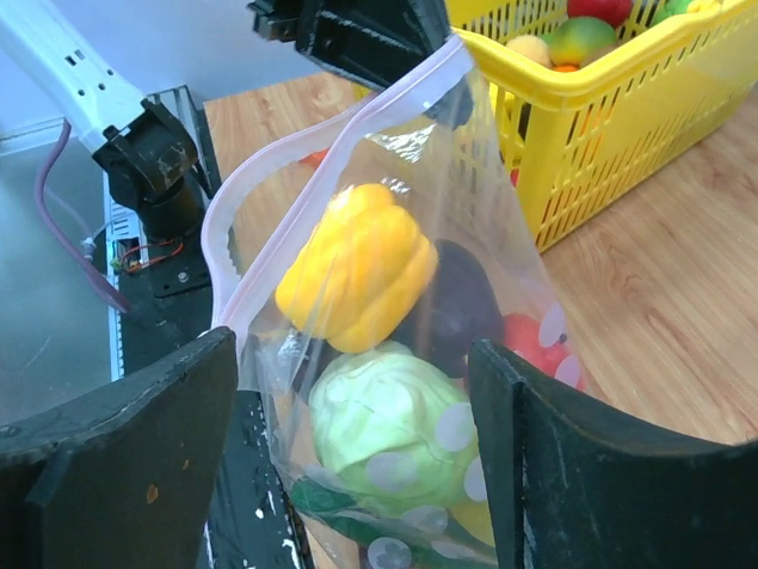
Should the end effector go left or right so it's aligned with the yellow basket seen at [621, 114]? To center on the yellow basket, the arm must translate right.
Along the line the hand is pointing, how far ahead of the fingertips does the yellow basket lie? Counting only the direction the gripper points, the yellow basket is ahead of the jaw tips by 27.3 centimetres.
